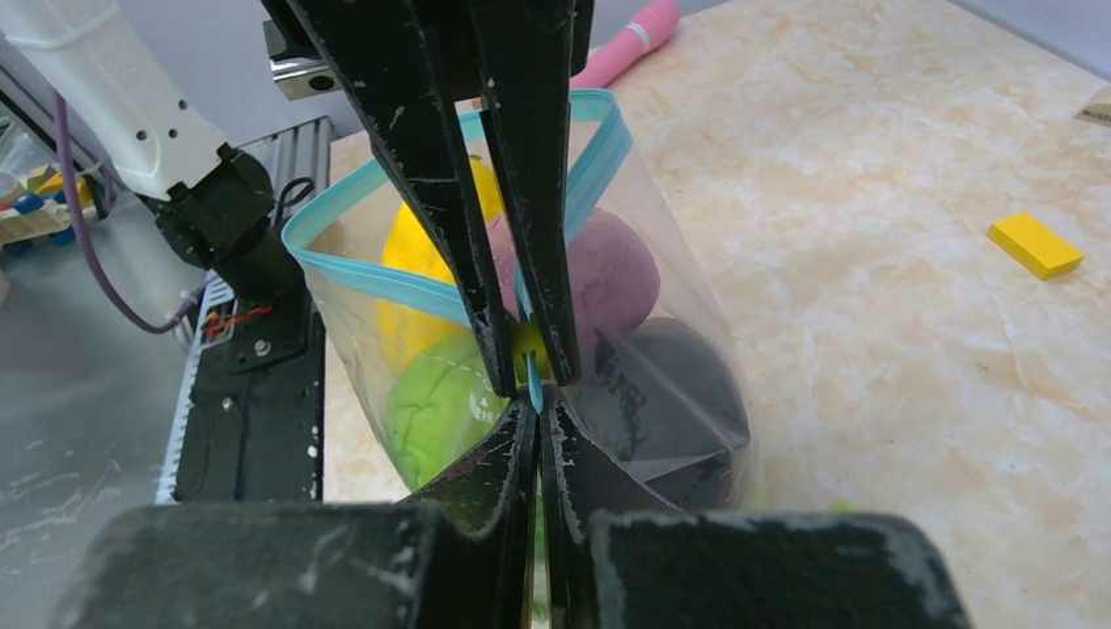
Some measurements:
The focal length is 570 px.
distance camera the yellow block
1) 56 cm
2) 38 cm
2

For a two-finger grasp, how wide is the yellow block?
3 cm

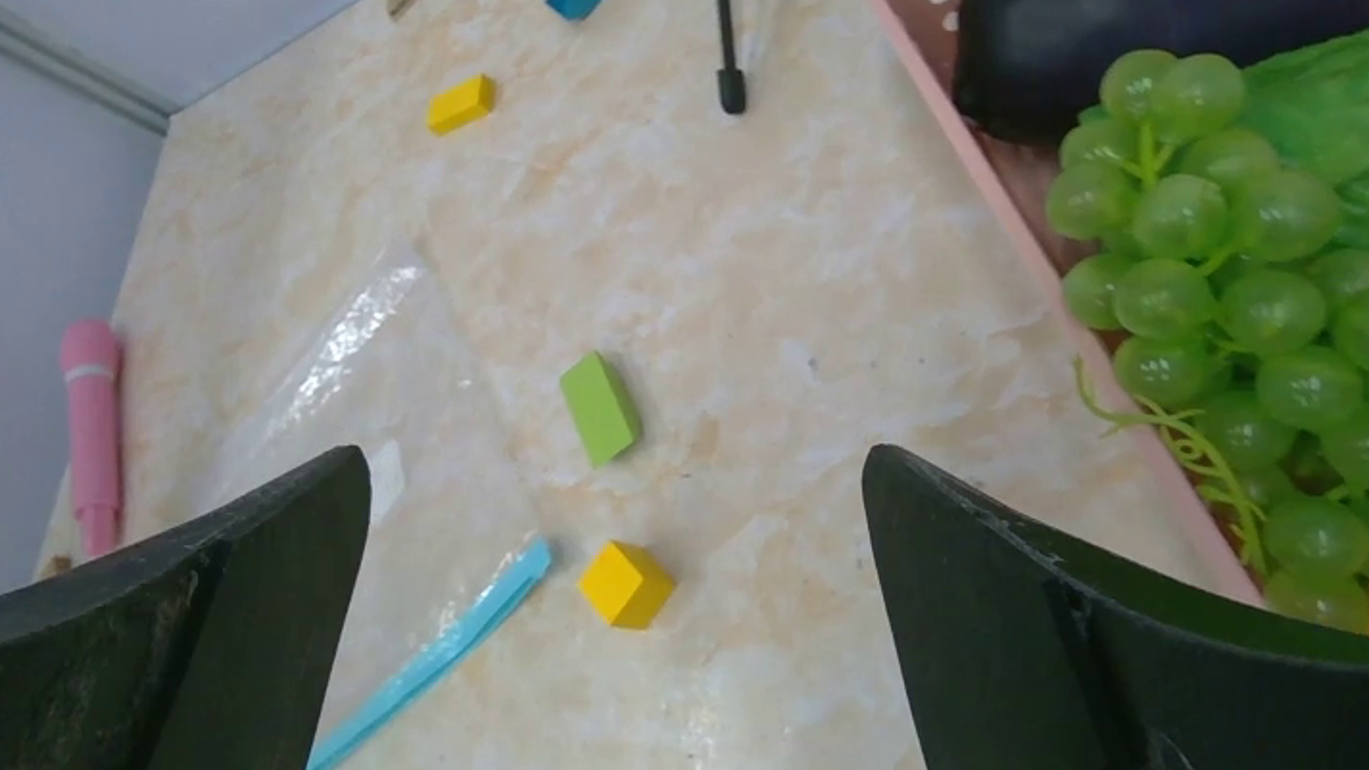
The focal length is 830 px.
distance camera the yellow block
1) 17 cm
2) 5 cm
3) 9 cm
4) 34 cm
4

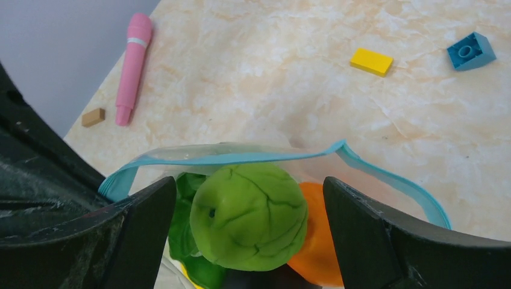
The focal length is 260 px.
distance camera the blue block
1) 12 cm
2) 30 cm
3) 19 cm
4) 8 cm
2

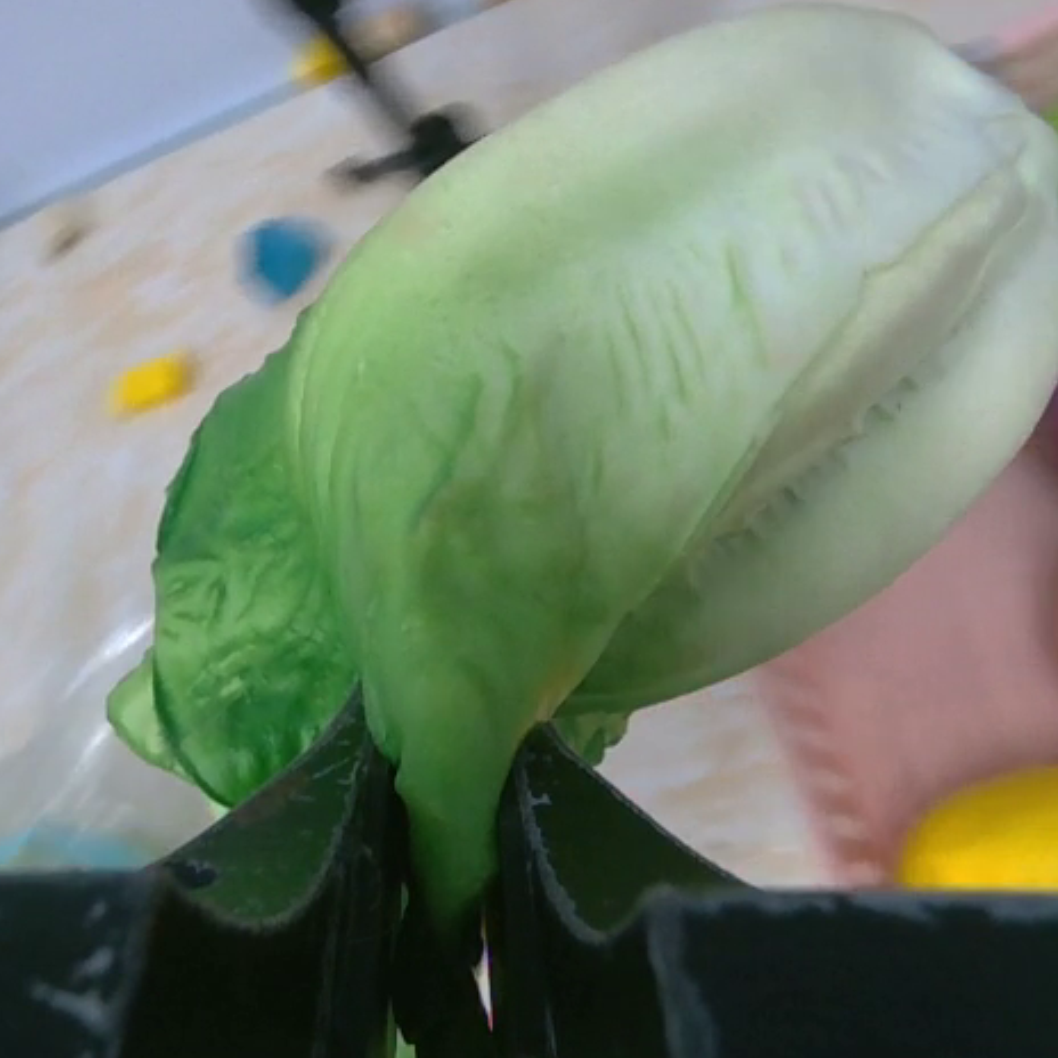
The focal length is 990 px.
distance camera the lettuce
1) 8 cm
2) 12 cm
2

